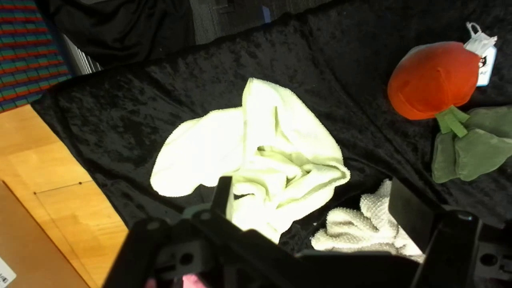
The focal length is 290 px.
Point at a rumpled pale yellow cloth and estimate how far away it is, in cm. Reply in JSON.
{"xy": [256, 159], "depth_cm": 37.2}
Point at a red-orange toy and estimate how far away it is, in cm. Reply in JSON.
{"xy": [440, 88], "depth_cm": 28.2}
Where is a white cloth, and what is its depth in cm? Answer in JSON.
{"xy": [364, 227], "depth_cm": 36.2}
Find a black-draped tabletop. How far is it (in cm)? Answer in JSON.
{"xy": [352, 82], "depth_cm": 35.7}
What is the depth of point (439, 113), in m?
0.303
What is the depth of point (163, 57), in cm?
39.5
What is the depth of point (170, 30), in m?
1.279
